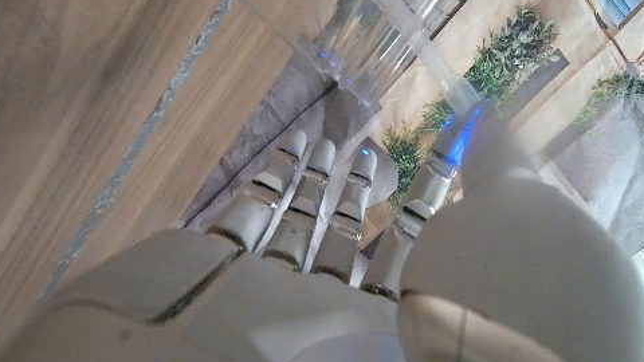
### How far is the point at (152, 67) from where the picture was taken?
roughly 22.5 cm

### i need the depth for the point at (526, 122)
roughly 49.0 cm

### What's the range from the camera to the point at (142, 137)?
roughly 27.3 cm

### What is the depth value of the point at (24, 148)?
roughly 17.8 cm

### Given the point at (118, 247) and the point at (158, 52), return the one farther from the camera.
the point at (118, 247)

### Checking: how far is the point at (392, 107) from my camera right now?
roughly 49.1 cm

